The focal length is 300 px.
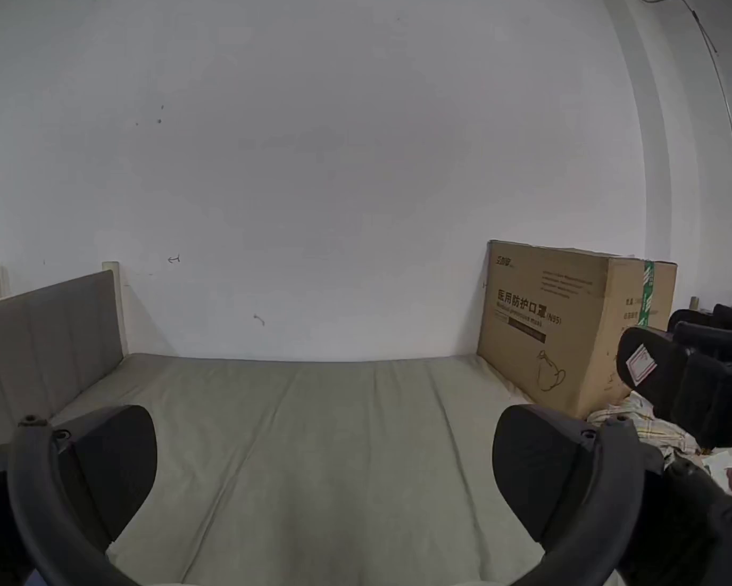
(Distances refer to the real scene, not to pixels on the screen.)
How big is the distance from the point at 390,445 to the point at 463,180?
98.2cm

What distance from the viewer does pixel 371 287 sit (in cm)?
114.3

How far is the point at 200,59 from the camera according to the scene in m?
0.800

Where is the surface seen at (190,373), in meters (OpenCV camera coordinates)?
(-0.606, 0.297, 0.920)

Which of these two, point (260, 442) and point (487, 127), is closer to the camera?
point (260, 442)

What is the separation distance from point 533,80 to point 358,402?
1579mm

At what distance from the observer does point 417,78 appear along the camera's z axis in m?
0.996

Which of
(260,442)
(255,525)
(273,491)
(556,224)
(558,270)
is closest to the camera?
(255,525)

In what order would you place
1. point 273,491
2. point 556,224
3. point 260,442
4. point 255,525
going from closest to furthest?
point 255,525 < point 273,491 < point 260,442 < point 556,224

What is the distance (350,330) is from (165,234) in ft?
2.612

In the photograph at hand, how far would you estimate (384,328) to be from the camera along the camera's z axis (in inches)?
46.78

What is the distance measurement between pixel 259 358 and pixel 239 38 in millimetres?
1284

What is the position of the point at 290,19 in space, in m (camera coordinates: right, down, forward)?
(-0.259, -1.079, 0.837)

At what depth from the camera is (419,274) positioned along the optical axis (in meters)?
1.174

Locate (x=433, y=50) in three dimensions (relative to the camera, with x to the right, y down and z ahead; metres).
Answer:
(0.323, -0.994, 0.976)

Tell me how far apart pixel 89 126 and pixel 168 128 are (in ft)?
1.337

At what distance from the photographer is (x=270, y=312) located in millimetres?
1081

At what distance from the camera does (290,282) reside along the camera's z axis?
107.4 cm

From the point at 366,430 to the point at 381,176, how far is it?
84.7 centimetres

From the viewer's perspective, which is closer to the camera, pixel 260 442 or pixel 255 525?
pixel 255 525

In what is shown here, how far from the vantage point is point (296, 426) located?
0.738m

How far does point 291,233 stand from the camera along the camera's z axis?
1.037 m

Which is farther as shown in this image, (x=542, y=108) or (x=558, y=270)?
(x=542, y=108)
